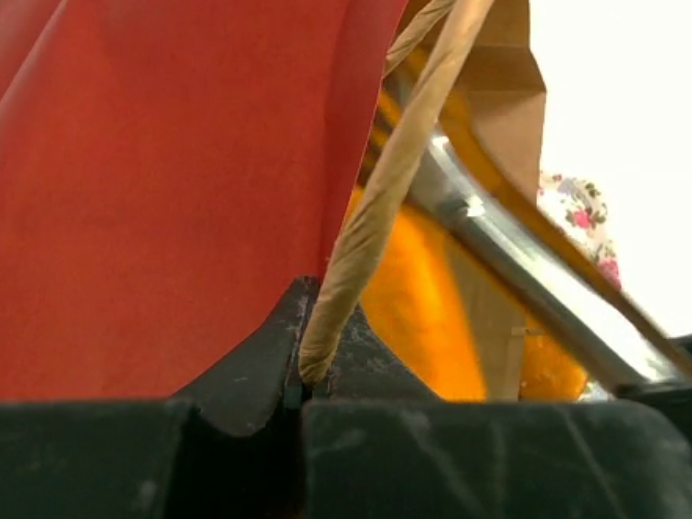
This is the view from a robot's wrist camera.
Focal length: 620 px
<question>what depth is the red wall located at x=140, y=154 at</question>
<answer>7.4 inches</answer>
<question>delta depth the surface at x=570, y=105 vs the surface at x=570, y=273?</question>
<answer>13.6 inches</answer>
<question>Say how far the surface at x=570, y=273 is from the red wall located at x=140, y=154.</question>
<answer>5.8 inches</answer>
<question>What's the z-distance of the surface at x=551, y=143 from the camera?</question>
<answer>20.8 inches</answer>
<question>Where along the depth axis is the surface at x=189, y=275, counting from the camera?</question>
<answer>6.7 inches</answer>
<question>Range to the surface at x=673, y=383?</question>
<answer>7.9 inches</answer>
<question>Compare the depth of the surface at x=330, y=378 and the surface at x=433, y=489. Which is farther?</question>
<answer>the surface at x=330, y=378</answer>
